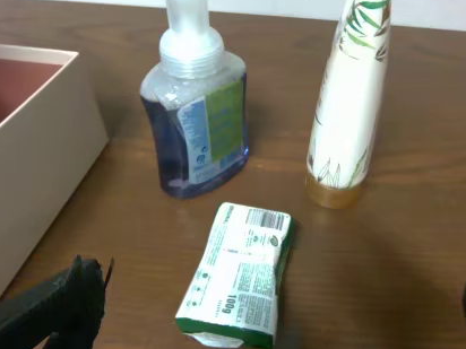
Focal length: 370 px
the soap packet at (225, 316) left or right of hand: left
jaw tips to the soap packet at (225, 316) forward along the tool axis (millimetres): 73
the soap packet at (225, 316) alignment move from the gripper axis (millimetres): 31 to the left; 91 down
